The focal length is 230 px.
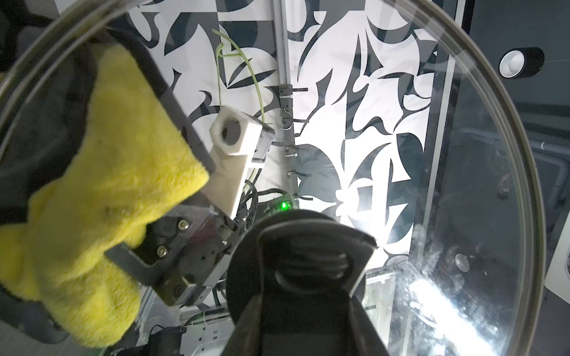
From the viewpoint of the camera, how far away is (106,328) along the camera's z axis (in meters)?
0.13

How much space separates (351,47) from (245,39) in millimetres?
286

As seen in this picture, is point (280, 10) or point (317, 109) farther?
point (317, 109)

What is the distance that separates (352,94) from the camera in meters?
0.67

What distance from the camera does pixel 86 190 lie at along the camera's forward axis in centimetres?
10.3

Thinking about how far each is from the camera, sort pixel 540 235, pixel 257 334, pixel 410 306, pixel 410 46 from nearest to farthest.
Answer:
pixel 257 334 < pixel 540 235 < pixel 410 46 < pixel 410 306

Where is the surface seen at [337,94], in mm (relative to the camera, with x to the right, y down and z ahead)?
(155, -226, 666)

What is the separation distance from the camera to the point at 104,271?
0.13 meters

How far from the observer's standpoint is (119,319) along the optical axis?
0.454 ft

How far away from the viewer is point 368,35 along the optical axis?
0.63 meters

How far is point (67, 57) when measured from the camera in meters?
0.12

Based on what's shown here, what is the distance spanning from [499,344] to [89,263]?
0.713ft

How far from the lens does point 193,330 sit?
8.0cm

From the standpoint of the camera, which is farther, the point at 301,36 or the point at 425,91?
the point at 425,91

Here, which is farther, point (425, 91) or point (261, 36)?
point (425, 91)

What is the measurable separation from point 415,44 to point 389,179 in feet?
1.29

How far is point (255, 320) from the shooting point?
8.0 cm

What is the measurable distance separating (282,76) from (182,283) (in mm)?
567

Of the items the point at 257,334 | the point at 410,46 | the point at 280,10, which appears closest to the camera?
the point at 257,334

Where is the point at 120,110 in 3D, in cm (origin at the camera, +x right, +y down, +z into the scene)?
(-7.1, -2.8, 10.8)

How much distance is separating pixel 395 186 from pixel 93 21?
842 mm

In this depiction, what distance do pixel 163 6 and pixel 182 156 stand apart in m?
0.61

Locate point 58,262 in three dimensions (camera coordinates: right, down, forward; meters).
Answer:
(-0.095, 0.034, 0.106)
